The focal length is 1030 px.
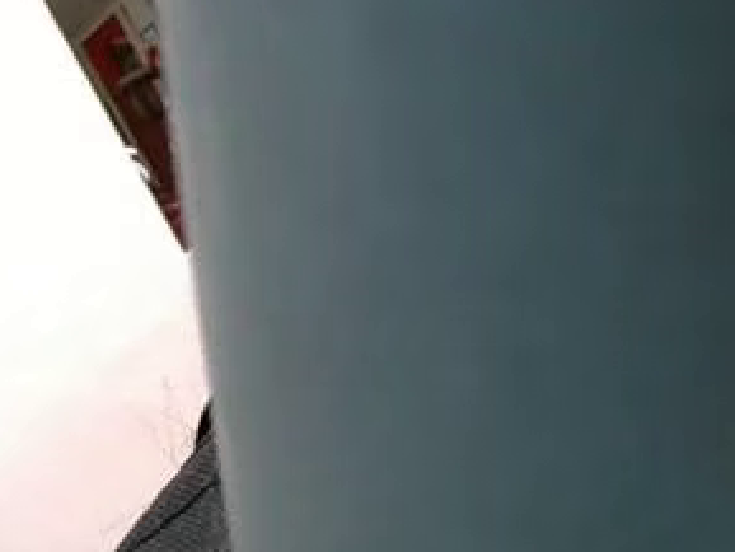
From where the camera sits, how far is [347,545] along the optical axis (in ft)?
0.207

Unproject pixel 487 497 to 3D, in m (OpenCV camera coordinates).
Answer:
(0.007, 0.012, 0.059)

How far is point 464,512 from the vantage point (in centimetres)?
5.9

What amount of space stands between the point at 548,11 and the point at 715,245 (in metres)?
0.014

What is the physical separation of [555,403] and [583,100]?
0.65 inches

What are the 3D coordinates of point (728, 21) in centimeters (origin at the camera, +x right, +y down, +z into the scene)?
(1.7, -1.2, 4.7)

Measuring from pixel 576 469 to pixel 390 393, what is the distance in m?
0.011

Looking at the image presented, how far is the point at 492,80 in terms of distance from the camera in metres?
0.051

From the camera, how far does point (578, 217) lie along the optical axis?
52 millimetres

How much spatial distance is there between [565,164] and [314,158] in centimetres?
1.4

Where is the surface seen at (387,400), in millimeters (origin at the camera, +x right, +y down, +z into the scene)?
(1, 7, 59)

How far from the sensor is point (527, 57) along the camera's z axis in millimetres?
50

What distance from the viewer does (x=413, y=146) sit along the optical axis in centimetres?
5.4

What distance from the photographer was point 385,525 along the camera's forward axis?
6.1 centimetres

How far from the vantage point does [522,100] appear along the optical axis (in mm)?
51

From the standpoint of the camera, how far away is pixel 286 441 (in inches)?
2.51

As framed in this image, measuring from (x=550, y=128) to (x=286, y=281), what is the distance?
0.060 ft
